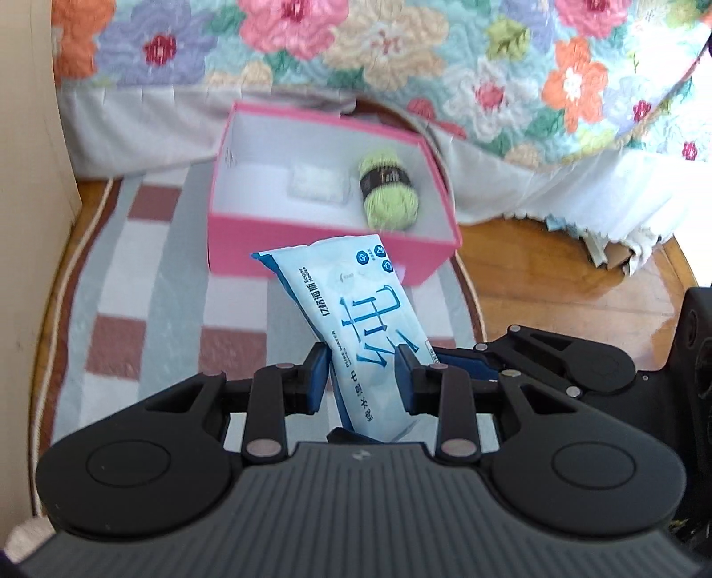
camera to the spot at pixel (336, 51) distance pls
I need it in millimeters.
373 millimeters
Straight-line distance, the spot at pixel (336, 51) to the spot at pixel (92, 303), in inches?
17.2 inches
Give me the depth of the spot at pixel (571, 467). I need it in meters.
0.047 meters
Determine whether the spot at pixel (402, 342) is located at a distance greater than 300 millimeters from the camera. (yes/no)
no
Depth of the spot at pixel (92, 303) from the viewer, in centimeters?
28.4 centimeters
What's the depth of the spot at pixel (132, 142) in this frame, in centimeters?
35.4 centimeters
